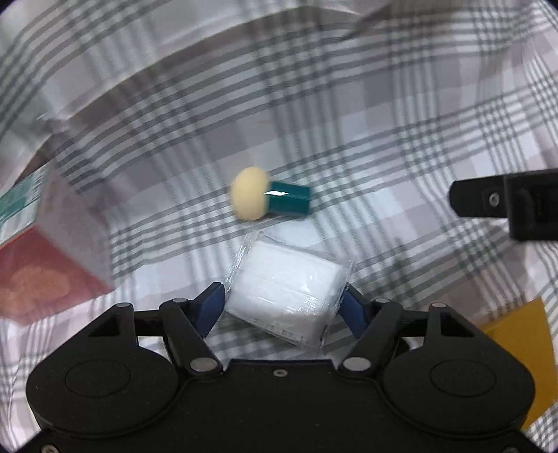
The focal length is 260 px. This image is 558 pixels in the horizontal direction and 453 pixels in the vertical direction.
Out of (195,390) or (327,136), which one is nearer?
(195,390)

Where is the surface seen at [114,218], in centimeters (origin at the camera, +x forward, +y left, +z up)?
(19.4, 14.7, 0.8)

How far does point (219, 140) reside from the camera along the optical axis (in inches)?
6.84

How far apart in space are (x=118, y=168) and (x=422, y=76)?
0.803 feet

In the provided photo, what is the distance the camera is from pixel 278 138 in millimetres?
182

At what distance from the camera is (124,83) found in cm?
12.0

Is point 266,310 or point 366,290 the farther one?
point 366,290

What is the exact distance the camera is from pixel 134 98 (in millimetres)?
130

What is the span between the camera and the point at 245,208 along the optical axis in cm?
17.7

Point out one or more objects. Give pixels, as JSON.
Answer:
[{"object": "clear-wrapped white packet", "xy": [286, 289]}]

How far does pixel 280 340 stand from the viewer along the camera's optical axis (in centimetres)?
14.9

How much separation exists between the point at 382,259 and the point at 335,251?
3.4 cm

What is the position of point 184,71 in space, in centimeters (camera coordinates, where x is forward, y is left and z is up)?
(12.9, 5.9, 9.4)

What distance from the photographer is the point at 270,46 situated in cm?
13.0

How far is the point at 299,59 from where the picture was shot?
0.140m

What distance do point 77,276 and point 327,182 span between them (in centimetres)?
20.3

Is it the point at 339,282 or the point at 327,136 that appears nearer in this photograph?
the point at 339,282

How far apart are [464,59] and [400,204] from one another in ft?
0.473
